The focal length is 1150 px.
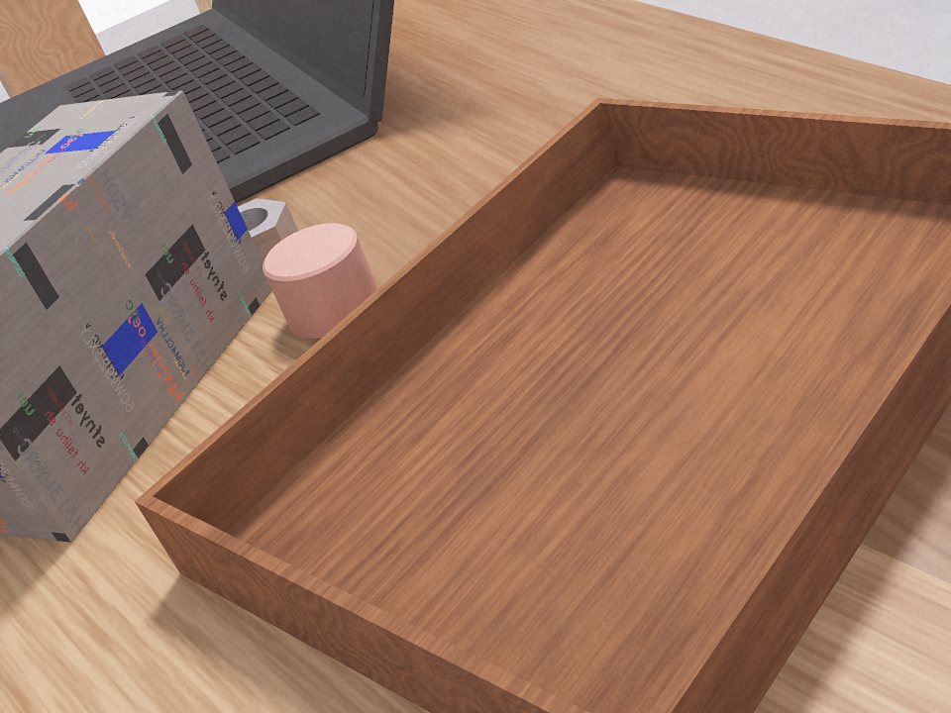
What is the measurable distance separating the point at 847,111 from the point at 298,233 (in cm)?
25.1

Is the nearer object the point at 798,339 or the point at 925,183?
the point at 798,339

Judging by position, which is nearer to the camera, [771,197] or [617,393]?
[617,393]

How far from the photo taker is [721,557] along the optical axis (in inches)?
12.96

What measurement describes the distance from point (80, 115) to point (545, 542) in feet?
0.927

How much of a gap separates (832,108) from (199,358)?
30.4 centimetres

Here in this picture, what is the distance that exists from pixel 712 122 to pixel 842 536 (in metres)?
0.223

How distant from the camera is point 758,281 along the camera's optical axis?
42.9 cm

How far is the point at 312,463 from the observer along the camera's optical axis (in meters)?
0.418

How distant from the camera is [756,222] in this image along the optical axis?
0.460 metres

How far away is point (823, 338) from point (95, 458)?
0.270 metres

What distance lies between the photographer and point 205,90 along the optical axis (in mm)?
746

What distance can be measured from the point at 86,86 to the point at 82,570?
51.4cm

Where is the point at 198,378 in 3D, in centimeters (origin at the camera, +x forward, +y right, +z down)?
(48.8, -11.8, 0.9)

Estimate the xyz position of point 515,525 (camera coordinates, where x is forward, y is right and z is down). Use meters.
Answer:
(0.363, 0.013, 0.053)

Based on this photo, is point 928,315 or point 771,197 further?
point 771,197

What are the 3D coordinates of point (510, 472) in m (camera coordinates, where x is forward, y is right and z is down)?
(0.383, 0.012, 0.039)

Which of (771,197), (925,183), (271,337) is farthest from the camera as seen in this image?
(271,337)

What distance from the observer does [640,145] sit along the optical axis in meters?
0.512

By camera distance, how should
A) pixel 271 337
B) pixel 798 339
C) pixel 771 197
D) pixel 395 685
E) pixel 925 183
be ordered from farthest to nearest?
1. pixel 271 337
2. pixel 771 197
3. pixel 925 183
4. pixel 798 339
5. pixel 395 685

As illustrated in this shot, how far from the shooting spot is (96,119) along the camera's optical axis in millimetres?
479

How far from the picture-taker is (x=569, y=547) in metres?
0.349

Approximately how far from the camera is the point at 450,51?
71.3cm
